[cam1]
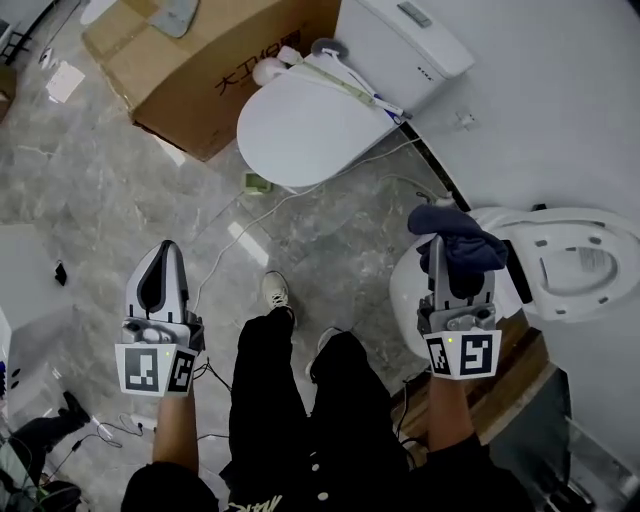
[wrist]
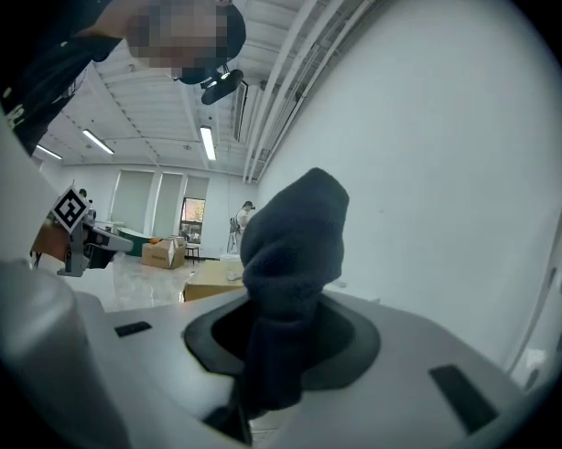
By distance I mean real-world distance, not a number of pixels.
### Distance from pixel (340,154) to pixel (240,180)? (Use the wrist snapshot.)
3.69 metres

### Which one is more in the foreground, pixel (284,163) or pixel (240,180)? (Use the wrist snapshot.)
pixel (284,163)

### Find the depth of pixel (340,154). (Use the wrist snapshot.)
0.80 metres

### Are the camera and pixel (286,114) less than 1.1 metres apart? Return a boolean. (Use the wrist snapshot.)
false

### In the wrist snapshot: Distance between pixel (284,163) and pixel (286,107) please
0.76 metres

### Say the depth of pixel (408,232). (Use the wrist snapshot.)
0.40 metres

